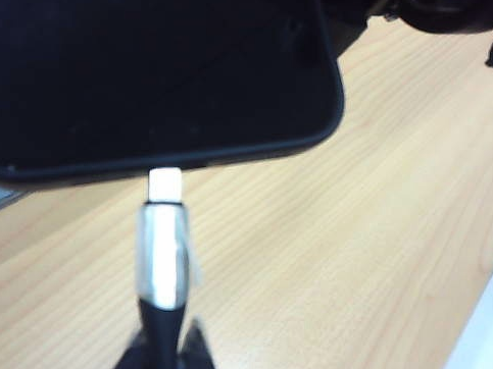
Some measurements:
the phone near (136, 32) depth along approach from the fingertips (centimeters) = 2.7
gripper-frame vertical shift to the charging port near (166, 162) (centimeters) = up by 3.6
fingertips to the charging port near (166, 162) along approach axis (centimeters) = 0.9
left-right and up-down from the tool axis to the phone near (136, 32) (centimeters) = left by 0.7 / up by 5.5
